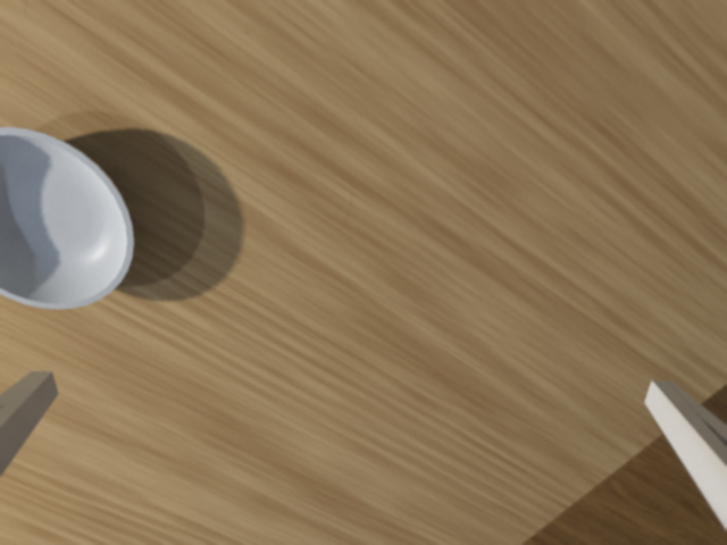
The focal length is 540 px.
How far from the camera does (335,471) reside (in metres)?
0.340

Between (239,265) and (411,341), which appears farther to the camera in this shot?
(411,341)

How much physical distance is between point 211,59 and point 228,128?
2.9cm

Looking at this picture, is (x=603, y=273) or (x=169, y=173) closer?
(x=169, y=173)

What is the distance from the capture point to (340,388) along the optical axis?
0.311 m

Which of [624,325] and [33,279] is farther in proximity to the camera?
[624,325]

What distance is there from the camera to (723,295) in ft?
0.934

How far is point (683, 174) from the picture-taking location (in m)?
0.255

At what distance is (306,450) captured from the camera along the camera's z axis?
1.089ft

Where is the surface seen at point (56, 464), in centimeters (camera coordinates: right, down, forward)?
(-19.0, 11.9, 33.6)

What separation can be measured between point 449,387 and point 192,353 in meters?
0.146

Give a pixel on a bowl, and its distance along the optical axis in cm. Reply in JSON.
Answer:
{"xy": [58, 224], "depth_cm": 25.9}

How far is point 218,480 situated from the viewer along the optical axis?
343mm

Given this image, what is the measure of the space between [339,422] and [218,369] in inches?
3.05

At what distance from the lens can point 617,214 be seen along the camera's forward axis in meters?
0.263

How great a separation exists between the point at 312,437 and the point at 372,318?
0.091 meters

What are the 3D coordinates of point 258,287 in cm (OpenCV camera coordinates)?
(-5.4, 0.8, 28.0)

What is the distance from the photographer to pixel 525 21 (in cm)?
22.4
